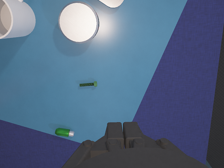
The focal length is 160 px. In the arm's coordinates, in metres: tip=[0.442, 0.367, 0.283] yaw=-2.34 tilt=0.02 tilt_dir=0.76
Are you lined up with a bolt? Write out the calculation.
Bolt: at (89, 84)
Going straight down, the gripper lands at: (113, 58)
Error right in the picture ≈ -0.062 m
Error up in the picture ≈ -0.063 m
Picture right, in the arm's axes = (cos(yaw), sin(yaw)) = (cos(-2.34), sin(-2.34)) = (-0.696, -0.718)
Picture up, in the arm's axes = (-sin(yaw), cos(yaw)) = (0.718, -0.696)
Move = error right * picture right + error up * picture up = -0.062 * (-0.696, -0.718) + (-0.063) * (0.718, -0.696) = (-0.002, 0.088) m
Goal = tip + move = (0.442, 0.367) + (-0.002, 0.088) = (0.440, 0.455) m
Distance to move = sqrt((-0.002)^2 + 0.088^2) = 0.088 m
Lined up (within 0.02 m)? 0.088 >= 0.02, so no
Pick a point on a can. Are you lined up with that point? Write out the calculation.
Can: at (78, 22)
Going straight down, the gripper lands at: (113, 58)
Error right in the picture ≈ -0.072 m
Error up in the picture ≈ 0.085 m
Picture right, in the arm's axes = (cos(yaw), sin(yaw)) = (cos(-2.34), sin(-2.34)) = (-0.696, -0.718)
Picture up, in the arm's axes = (-sin(yaw), cos(yaw)) = (0.718, -0.696)
Move = error right * picture right + error up * picture up = -0.072 * (-0.696, -0.718) + 0.085 * (0.718, -0.696) = (0.111, -0.007) m
Goal = tip + move = (0.442, 0.367) + (0.111, -0.007) = (0.553, 0.360) m
Distance to move = sqrt(0.111^2 + (-0.007)^2) = 0.111 m
Lined up (within 0.02 m)? 0.111 >= 0.02, so no
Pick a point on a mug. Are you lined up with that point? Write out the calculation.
Mug: at (0, 15)
Going straight down, the gripper lands at: (113, 58)
Error right in the picture ≈ -0.252 m
Error up in the picture ≈ 0.105 m
Picture right, in the arm's axes = (cos(yaw), sin(yaw)) = (cos(-2.34), sin(-2.34)) = (-0.696, -0.718)
Picture up, in the arm's axes = (-sin(yaw), cos(yaw)) = (0.718, -0.696)
Move = error right * picture right + error up * picture up = -0.252 * (-0.696, -0.718) + 0.105 * (0.718, -0.696) = (0.251, 0.108) m
Goal = tip + move = (0.442, 0.367) + (0.251, 0.108) = (0.693, 0.475) m
Distance to move = sqrt(0.251^2 + 0.108^2) = 0.273 m
Lined up (within 0.02 m)? 0.273 >= 0.02, so no
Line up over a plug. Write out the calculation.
Plug: at (64, 132)
Going straight down, the gripper lands at: (113, 58)
Error right in the picture ≈ -0.135 m
Error up in the picture ≈ -0.197 m
Picture right, in the arm's axes = (cos(yaw), sin(yaw)) = (cos(-2.34), sin(-2.34)) = (-0.696, -0.718)
Picture up, in the arm's axes = (-sin(yaw), cos(yaw)) = (0.718, -0.696)
Move = error right * picture right + error up * picture up = -0.135 * (-0.696, -0.718) + (-0.197) * (0.718, -0.696) = (-0.047, 0.234) m
Goal = tip + move = (0.442, 0.367) + (-0.047, 0.234) = (0.395, 0.601) m
Distance to move = sqrt((-0.047)^2 + 0.234^2) = 0.239 m
Already lined up (within 0.02 m)? 0.239 >= 0.02, so no
